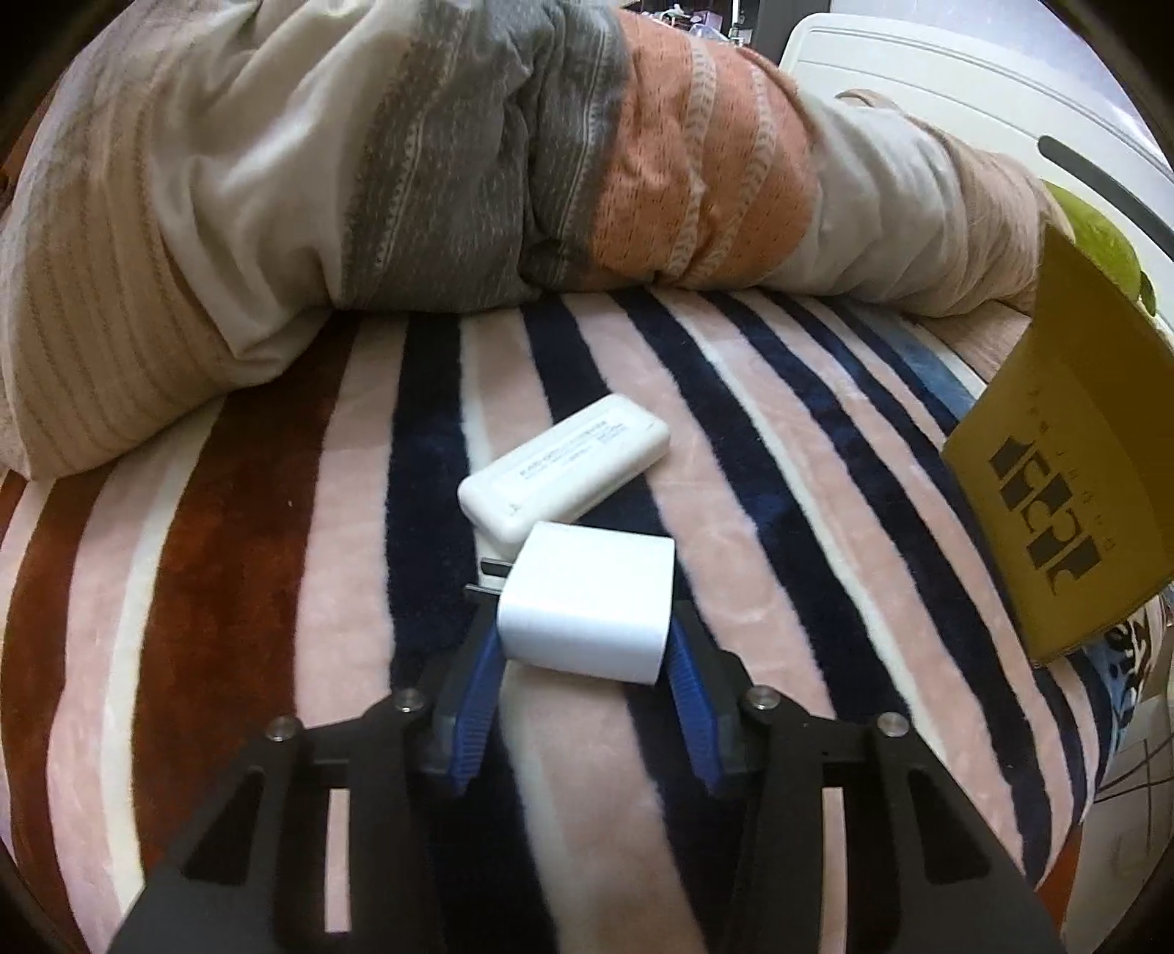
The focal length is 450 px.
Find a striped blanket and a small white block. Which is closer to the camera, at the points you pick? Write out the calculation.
Striped blanket: at (279, 555), depth ≈ 13.7 cm
Small white block: at (585, 604), depth ≈ 11.1 cm
Depths: 11.1 < 13.7
Closer: small white block
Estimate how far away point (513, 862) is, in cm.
9.0
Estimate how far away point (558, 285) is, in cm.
27.9
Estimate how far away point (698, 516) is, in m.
0.173
